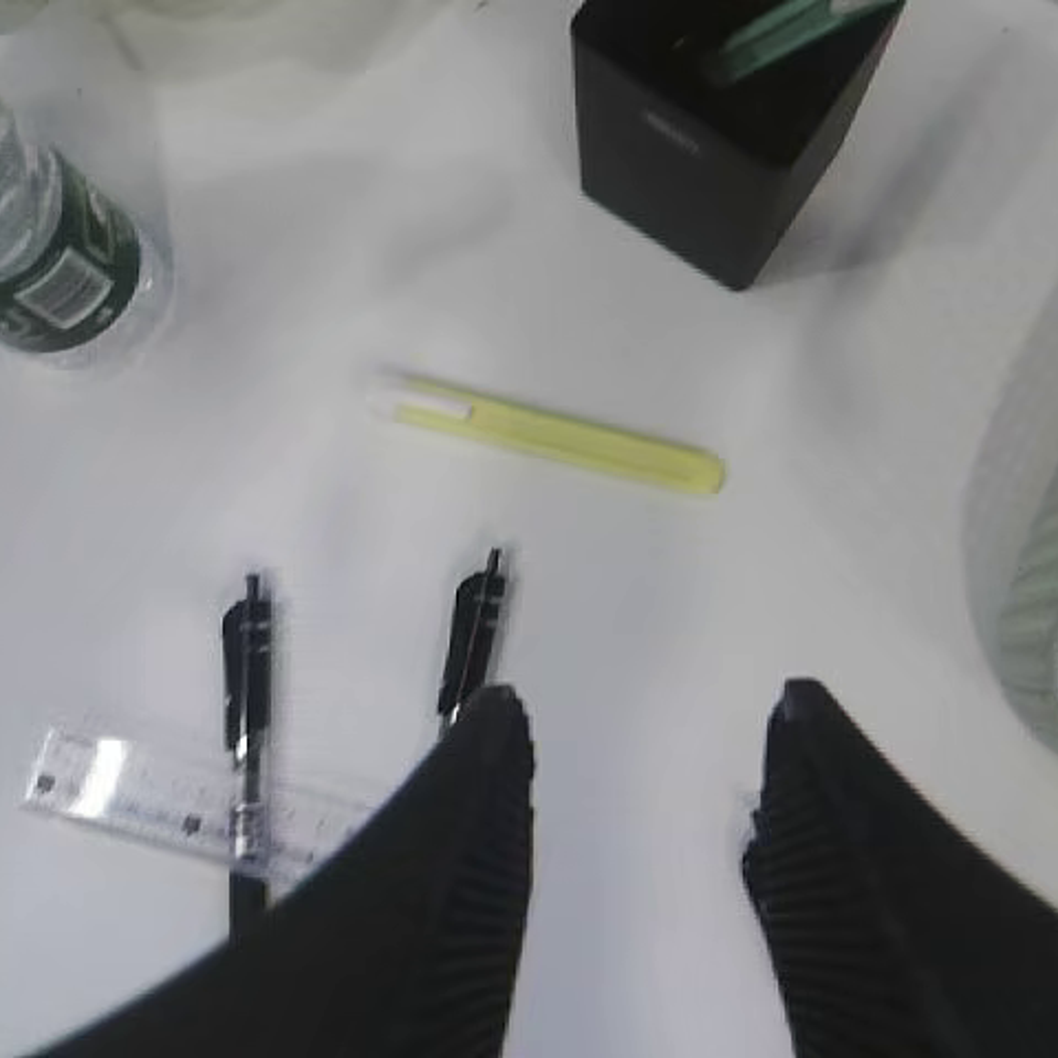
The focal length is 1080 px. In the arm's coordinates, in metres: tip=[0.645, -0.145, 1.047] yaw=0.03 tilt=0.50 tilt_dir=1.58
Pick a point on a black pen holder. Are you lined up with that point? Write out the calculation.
Black pen holder: pixel (708, 166)
Where the gripper would land: (621, 617)
Gap right in the image ≈ 0.026 m
Gap up in the image ≈ 0.134 m
Image right, in the arm's axes = (cos(yaw), sin(yaw)) = (cos(0.03), sin(0.03)) = (1.000, 0.030)
Image up, in the arm's axes = (-sin(yaw), cos(yaw)) = (-0.030, 1.000)
Move = gap right × image right + gap up × image up = 0.026 × (1.000, 0.030) + 0.134 × (-0.030, 1.000) = (0.022, 0.135) m
New position = tip + move = (0.645, -0.145) + (0.022, 0.135) = (0.667, -0.010) m
Distance to move = √(0.022² + 0.135²) = 0.137 m
Lined up (within 0.02 m)? 0.137 ≥ 0.02, so no
